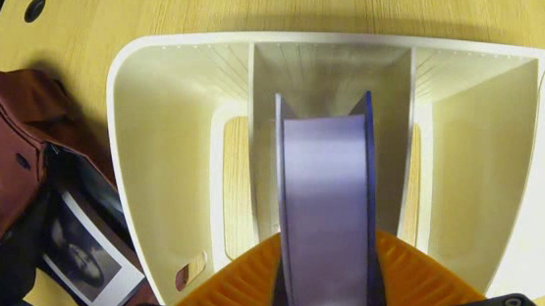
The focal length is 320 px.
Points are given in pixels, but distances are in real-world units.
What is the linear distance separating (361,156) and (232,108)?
223 millimetres

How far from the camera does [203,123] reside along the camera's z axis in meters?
0.313

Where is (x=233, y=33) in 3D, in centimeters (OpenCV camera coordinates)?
(-2.1, -6.5, 14.4)

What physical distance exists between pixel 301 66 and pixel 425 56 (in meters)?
0.072

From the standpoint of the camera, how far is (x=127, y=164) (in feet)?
0.616

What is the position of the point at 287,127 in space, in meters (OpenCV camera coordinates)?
(0.006, -0.012, 0.131)

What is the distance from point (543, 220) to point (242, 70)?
0.799 ft

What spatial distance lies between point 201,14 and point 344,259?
1.161 feet

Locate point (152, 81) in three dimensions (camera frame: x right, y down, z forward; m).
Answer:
(-0.083, -0.052, 0.200)

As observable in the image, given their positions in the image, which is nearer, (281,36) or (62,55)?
(281,36)

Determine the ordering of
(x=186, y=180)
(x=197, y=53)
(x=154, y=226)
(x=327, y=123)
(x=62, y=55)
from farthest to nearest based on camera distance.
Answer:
(x=62, y=55) > (x=186, y=180) > (x=154, y=226) > (x=197, y=53) > (x=327, y=123)

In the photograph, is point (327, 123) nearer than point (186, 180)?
Yes

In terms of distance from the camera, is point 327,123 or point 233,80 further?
point 233,80

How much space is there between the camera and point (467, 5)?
0.965 feet

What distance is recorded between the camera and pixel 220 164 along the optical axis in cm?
33.8

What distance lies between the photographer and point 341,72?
189 millimetres

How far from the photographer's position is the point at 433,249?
0.958 feet

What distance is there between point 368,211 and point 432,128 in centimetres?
21.8

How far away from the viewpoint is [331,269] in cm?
12.1

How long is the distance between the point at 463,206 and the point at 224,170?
239mm

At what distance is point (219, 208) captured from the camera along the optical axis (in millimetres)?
343

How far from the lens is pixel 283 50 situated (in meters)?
0.152

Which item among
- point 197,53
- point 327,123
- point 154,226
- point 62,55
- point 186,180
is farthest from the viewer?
point 62,55
